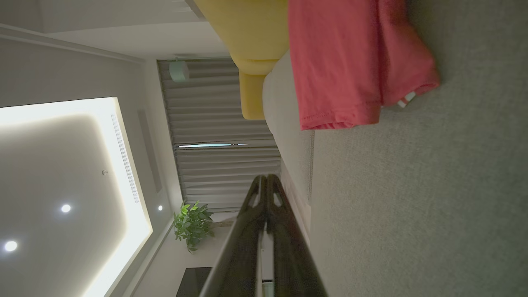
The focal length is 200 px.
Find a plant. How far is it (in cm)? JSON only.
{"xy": [191, 224], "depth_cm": 337.4}
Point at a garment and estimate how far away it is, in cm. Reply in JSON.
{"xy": [364, 61], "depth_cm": 14.4}
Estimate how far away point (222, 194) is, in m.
4.226
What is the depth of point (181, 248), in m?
3.426
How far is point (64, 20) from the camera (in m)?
1.465
